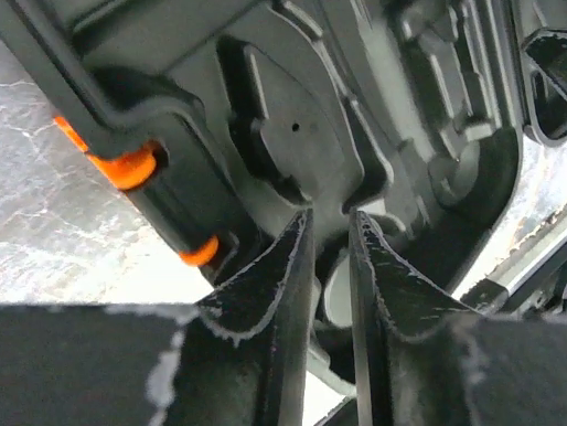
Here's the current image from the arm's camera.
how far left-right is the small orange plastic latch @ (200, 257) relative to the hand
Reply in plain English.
It comes to 3.5 centimeters left.
